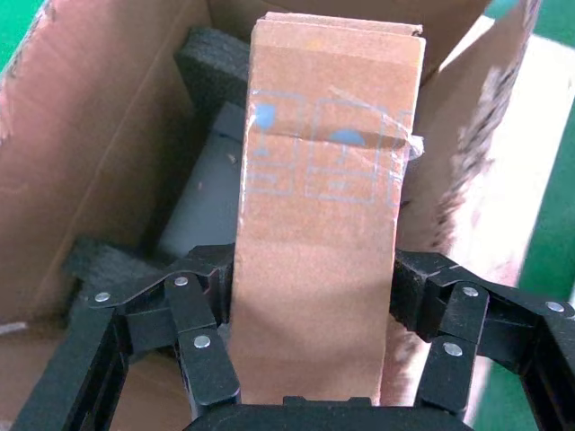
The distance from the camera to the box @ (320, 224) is 12.3 centimeters.
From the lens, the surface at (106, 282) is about 37.4 centimeters away.
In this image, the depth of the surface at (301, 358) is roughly 12.6 centimeters.
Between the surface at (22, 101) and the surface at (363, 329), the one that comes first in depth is the surface at (363, 329).
